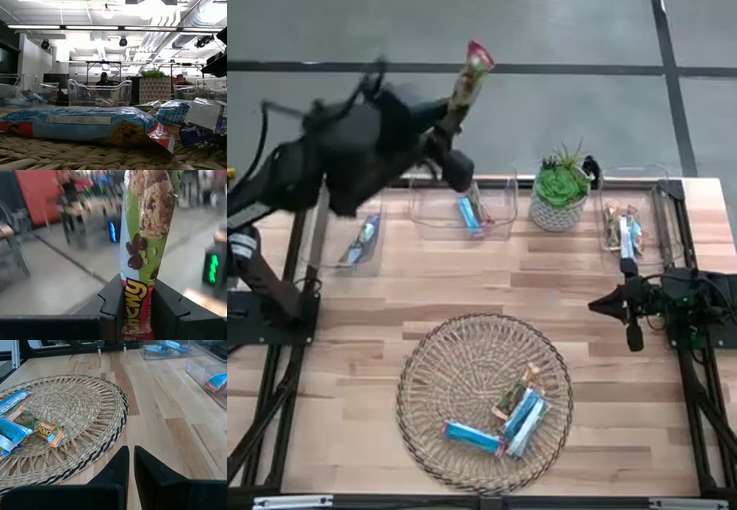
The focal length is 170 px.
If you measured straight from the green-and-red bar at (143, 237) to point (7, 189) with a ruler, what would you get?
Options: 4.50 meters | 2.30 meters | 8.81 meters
4.50 meters
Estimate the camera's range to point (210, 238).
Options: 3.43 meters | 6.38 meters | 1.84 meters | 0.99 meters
3.43 meters
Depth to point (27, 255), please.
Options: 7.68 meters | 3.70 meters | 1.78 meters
3.70 meters
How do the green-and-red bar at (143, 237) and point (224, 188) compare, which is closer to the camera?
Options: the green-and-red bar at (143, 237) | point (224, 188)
the green-and-red bar at (143, 237)
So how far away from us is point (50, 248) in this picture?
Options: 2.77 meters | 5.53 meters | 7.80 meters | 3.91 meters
3.91 meters
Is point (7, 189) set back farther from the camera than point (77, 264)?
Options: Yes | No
Yes
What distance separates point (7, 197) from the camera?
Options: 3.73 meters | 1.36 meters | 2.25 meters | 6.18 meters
3.73 meters
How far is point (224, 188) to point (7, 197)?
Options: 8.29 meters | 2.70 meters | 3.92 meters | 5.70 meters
5.70 meters
